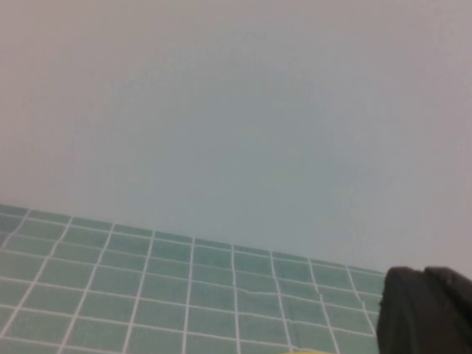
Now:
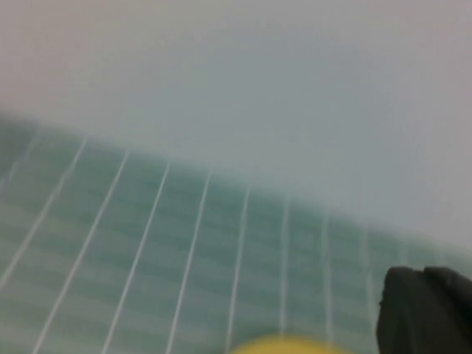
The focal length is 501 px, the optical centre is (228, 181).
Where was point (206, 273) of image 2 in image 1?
[206, 310]
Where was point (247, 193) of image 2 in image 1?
[233, 250]
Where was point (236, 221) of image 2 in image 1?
[226, 271]
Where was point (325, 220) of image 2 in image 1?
[310, 267]
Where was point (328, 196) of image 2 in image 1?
[309, 248]
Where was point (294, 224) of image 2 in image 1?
[282, 271]
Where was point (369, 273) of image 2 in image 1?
[362, 304]
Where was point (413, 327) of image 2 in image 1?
on the gripper
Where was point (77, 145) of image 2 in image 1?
[65, 223]
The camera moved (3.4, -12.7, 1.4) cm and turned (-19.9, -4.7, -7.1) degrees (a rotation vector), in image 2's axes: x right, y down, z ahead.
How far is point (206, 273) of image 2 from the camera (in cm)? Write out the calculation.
Same point in image 1: (206, 310)
Lens distortion: small
Corrected for the turn = (206, 310) rotated by (19.9, 4.7, 7.1) degrees = (243, 132)
Shift in y = 132 − 273 = -141 px
Pixels from centre = 132 − 181 = -49 px
Depth = (focal length × move down − pixels from centre × move ahead) ÷ shift = (501 × (-12.7) − (-49) × 1.4) ÷ (-141) = (-6362.7 − (-68.6)) ÷ (-141) = -6294.1 ÷ (-141) = 44.6 cm
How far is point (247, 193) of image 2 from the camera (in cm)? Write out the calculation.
Same point in image 1: (233, 250)
Lens distortion: small
Corrected for the turn = (233, 250) rotated by (19.9, 4.7, 7.1) degrees = (277, 77)
Shift in y = 77 − 193 = -116 px
Pixels from centre = 77 − 181 = -104 px
Depth = (focal length × move down − pixels from centre × move ahead) ÷ shift = (501 × (-12.7) − (-104) × 1.4) ÷ (-116) = (-6362.7 − (-145.6)) ÷ (-116) = -6217.1 ÷ (-116) = 53.6 cm
